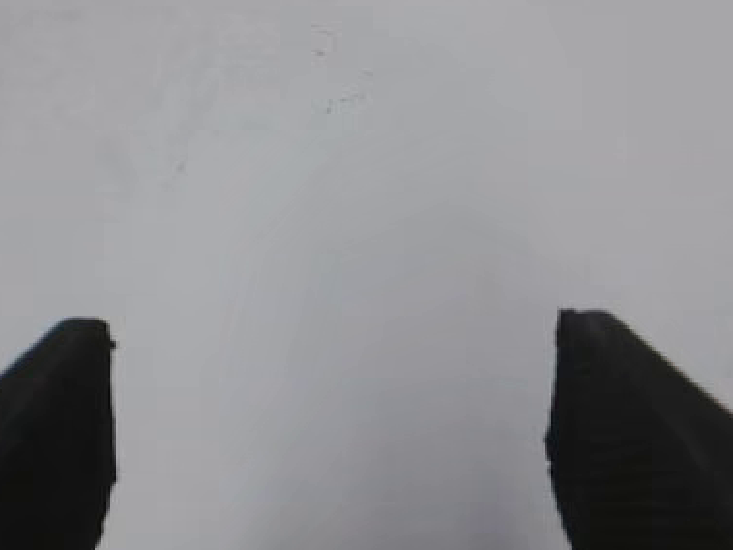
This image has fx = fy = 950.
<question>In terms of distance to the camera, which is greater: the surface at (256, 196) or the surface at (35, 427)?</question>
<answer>surface at (256, 196)</answer>
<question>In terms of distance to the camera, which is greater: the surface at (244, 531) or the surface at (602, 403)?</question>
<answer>surface at (244, 531)</answer>
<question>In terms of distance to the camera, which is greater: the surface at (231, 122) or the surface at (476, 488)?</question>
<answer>surface at (231, 122)</answer>
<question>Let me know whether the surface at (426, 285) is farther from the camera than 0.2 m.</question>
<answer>Yes</answer>
